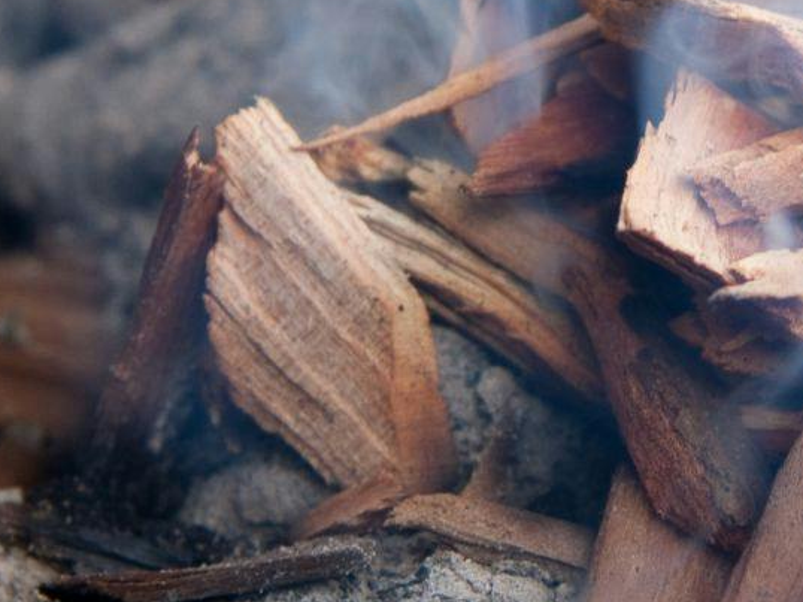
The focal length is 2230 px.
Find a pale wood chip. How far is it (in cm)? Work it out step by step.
Pixel: (320, 317)
Edges: (224, 120), (415, 489)
Size in pixels = sqrt((415 - 224)^2 + (489 - 120)^2) = 416 px
Actual size ≈ 4.4 cm
Distance from the camera = focal length * actual size / size in pixels = 2230 * 4.4 / 416 = 23.6 cm
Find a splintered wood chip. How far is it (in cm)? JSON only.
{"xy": [776, 51], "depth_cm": 22.7}
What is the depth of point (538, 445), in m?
0.238
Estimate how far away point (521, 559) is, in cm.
22.5
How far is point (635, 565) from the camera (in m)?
0.221
